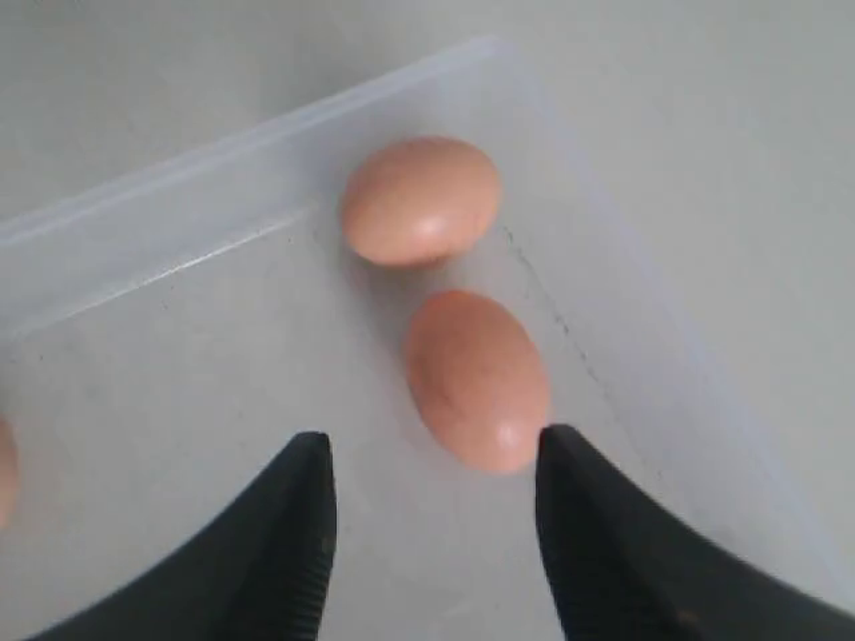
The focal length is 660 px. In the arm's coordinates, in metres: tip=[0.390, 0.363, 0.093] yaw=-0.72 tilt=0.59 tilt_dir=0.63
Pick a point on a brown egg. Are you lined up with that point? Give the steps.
Brown egg: pixel (476, 374)
Where the gripper would land: (374, 461)
Gap right in the image ≈ 0.027 m
Gap up in the image ≈ 0.027 m
Image right, in the arm's axes = (cos(yaw), sin(yaw)) = (cos(-0.72), sin(-0.72)) = (0.752, -0.659)
Image up, in the arm's axes = (-sin(yaw), cos(yaw)) = (0.659, 0.752)
Move = gap right × image right + gap up × image up = 0.027 × (0.752, -0.659) + 0.027 × (0.659, 0.752) = (0.038, 0.003) m
Goal = tip + move = (0.390, 0.363) + (0.038, 0.003) = (0.428, 0.366) m
Length of the move = √(0.038² + 0.003²) = 0.038 m
Lined up (within 0.02 m)? 0.038 ≥ 0.02, so no
